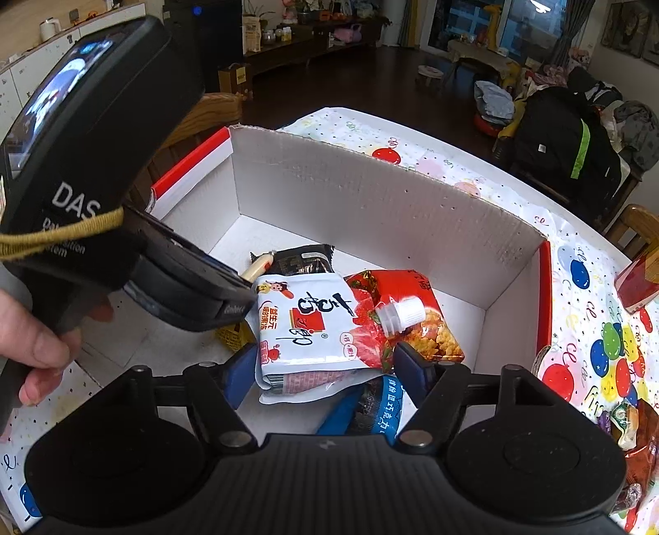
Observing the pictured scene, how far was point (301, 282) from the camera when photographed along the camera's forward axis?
0.16m

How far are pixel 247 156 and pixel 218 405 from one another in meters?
0.23

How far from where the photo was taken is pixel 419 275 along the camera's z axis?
0.708 feet

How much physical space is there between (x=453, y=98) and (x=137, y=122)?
300.0cm

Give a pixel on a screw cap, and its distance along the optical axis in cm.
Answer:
(412, 311), 15.5 cm

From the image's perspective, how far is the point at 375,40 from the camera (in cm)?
306.6

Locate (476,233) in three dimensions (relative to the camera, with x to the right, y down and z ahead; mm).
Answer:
(114, -31, 213)

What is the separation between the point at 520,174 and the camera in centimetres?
151.0

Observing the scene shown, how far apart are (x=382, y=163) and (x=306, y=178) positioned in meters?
0.07

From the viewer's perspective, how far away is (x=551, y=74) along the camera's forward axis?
2347mm

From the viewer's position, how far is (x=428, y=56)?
3224 millimetres

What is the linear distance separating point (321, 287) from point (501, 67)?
339.5 centimetres

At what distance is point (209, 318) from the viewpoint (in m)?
0.10

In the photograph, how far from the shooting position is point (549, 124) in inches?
45.37

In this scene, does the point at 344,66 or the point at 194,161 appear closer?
the point at 194,161

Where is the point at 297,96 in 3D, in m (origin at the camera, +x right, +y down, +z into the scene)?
(-0.207, -1.335, 2.029)

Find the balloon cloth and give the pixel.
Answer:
(593, 288)

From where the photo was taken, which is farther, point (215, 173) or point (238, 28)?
point (238, 28)

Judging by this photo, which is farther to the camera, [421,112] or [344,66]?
[344,66]
